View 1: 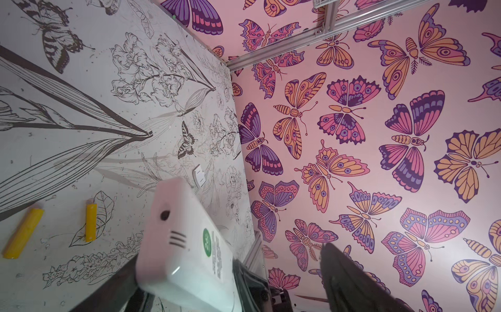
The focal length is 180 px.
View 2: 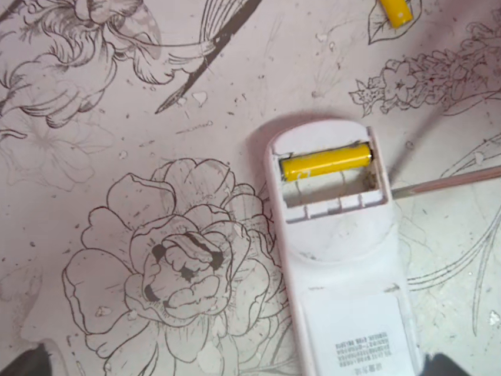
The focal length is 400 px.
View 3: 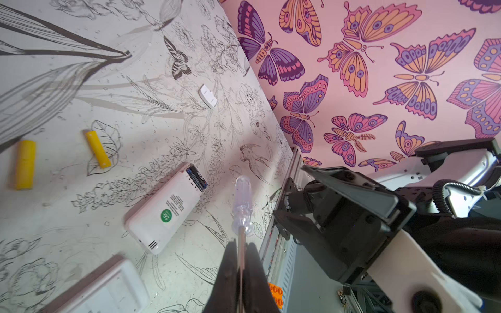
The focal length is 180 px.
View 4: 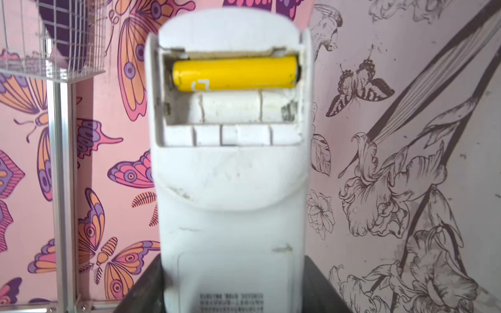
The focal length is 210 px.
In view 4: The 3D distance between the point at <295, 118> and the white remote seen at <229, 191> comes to 33 mm.
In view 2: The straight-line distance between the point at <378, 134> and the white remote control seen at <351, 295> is 77 mm.
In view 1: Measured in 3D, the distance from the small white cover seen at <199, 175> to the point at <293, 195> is 463 mm.
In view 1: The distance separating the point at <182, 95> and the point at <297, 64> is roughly 509 mm.
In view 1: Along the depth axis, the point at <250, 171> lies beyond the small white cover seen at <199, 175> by 368 mm.
